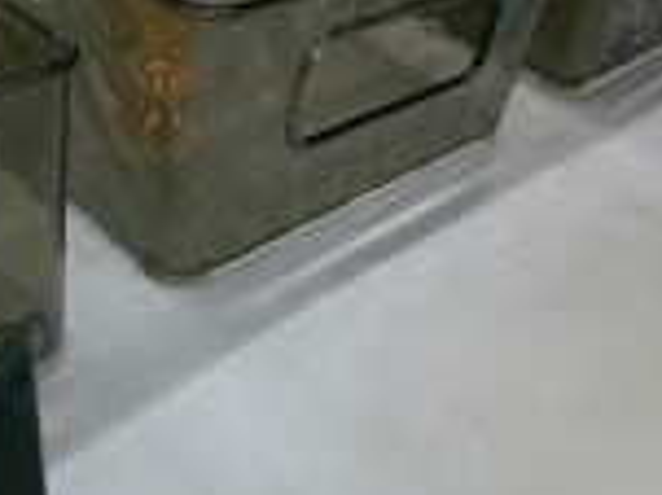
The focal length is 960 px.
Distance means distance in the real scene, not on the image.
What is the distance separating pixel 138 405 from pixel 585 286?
0.136m

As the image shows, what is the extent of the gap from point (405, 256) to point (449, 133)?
55mm

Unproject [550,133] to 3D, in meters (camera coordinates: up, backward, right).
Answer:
(0.040, -0.344, 0.077)

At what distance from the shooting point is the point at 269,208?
253 mm

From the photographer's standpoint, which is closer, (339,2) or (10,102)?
(10,102)

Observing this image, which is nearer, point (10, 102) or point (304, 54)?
point (10, 102)

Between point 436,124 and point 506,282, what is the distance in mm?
56

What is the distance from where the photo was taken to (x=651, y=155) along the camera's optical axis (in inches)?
13.64

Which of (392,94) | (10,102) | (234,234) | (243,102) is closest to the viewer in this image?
(10,102)

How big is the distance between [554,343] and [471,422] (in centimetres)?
4.2

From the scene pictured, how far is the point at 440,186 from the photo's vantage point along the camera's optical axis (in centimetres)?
30.4

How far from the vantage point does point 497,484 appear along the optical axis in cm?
21.4

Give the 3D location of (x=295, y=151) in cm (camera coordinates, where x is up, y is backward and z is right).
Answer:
(2.4, -24.7, -0.9)

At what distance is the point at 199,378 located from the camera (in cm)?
22.2

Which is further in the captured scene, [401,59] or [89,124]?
[401,59]

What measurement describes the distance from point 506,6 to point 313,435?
0.145 metres

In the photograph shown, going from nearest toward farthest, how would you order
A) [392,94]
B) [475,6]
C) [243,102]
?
[243,102]
[475,6]
[392,94]

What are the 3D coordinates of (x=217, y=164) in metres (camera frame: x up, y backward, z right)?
(0.019, -0.226, -0.027)

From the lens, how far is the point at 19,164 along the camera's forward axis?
0.174 m

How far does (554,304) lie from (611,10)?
13.3 centimetres

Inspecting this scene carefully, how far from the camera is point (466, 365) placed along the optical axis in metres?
0.243

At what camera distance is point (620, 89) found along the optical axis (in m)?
0.381

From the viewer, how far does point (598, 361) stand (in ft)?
0.832
